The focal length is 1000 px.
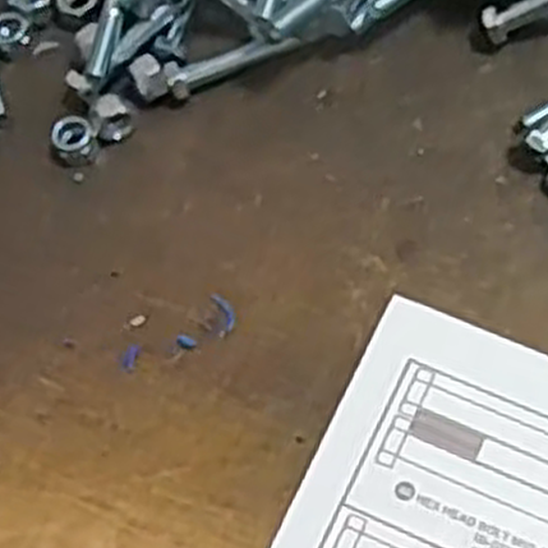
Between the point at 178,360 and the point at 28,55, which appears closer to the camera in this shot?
the point at 178,360

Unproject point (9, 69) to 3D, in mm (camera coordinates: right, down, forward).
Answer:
(-120, -93, 481)

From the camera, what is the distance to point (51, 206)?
1.454 ft

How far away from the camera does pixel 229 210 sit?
43.0cm

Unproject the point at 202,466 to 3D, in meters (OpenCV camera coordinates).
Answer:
(-0.027, 0.073, 0.378)

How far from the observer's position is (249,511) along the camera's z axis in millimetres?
368

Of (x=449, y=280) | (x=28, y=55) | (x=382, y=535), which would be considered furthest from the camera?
(x=28, y=55)

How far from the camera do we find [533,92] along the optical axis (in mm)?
438

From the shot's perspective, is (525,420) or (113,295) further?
(113,295)

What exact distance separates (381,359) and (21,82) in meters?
0.218

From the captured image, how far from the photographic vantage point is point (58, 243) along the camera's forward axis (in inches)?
17.02

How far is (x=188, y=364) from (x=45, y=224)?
0.093 meters

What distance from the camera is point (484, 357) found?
381 mm

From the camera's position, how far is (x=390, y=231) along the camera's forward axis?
0.414m

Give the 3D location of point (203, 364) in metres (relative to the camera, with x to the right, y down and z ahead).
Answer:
(-0.027, 0.036, 0.399)

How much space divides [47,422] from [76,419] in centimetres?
1.1

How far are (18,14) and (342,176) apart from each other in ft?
0.568

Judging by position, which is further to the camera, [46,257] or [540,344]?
[46,257]

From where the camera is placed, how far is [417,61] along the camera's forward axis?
45.5 cm

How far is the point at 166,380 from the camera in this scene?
0.398 m

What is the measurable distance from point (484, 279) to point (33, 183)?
7.84 inches

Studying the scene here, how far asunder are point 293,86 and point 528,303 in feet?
0.485

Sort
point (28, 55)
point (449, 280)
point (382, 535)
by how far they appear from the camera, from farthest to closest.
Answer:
point (28, 55) > point (449, 280) > point (382, 535)
